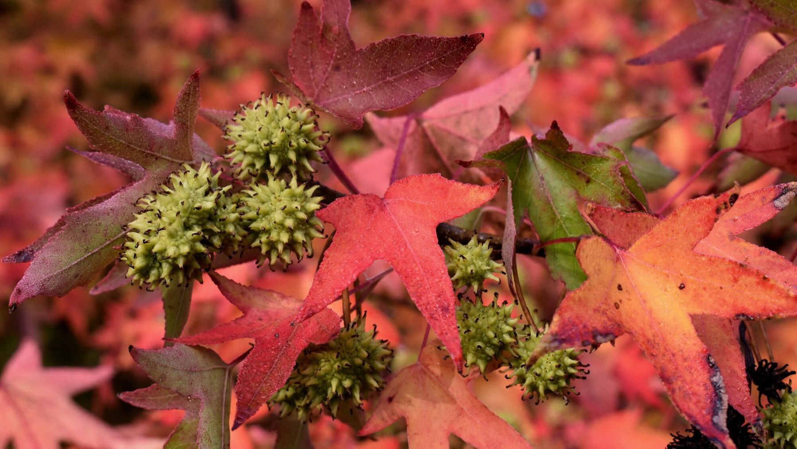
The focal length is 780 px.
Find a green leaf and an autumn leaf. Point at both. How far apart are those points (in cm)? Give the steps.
Green leaf: at (560, 192), depth ≈ 25.5 cm
Autumn leaf: at (111, 209), depth ≈ 23.6 cm
Gap in the image plane ≈ 14.1 cm
Depth gap = 25.5 - 23.6 = 1.9 cm
Total distance = √(gap in the image plane² + depth gap²) = √(14.1² + 1.9²) = 14.2 cm
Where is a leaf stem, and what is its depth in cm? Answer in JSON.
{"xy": [693, 178], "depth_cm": 30.8}
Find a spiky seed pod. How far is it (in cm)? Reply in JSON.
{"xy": [177, 228], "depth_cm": 22.4}
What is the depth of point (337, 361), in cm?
24.5
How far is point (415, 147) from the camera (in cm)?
33.7
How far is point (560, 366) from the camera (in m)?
0.235
